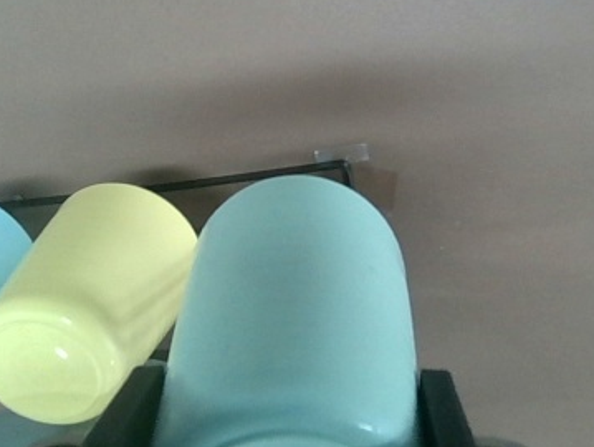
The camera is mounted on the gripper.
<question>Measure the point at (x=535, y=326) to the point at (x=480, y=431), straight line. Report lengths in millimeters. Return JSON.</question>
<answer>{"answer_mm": 81}</answer>
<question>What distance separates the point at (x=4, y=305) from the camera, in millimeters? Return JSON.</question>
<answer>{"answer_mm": 240}</answer>
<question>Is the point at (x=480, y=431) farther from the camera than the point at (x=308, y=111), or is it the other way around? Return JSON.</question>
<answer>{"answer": "point at (x=480, y=431)"}</answer>
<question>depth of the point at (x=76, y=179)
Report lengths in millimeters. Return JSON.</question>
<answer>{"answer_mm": 389}</answer>
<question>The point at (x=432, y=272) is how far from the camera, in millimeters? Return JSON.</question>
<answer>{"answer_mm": 383}</answer>
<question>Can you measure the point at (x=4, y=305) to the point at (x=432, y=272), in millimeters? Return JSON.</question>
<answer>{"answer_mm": 235}</answer>
